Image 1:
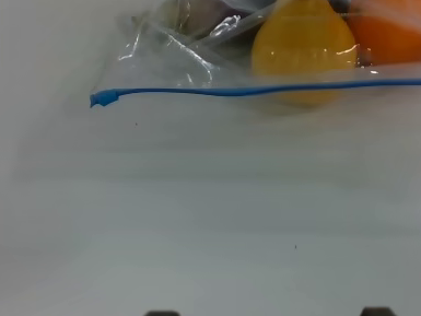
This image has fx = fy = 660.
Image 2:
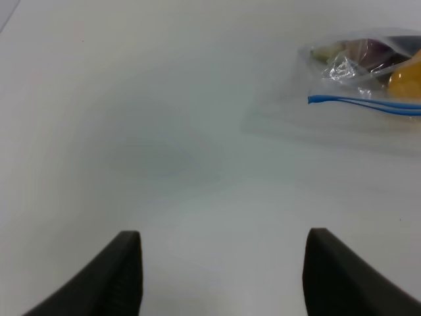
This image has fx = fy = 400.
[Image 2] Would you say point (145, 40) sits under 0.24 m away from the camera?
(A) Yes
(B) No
(B)

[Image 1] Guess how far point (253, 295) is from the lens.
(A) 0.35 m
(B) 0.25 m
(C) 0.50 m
(A)

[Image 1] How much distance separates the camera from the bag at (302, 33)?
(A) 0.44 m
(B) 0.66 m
(A)

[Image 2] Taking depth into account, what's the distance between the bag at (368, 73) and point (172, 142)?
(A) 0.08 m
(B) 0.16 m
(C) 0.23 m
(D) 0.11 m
(C)

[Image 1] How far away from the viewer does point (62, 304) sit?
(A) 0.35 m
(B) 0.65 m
(A)

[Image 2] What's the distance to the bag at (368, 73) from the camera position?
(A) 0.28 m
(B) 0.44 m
(B)

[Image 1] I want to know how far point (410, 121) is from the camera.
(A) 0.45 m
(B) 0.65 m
(A)

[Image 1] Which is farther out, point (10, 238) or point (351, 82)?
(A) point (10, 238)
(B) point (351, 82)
(B)

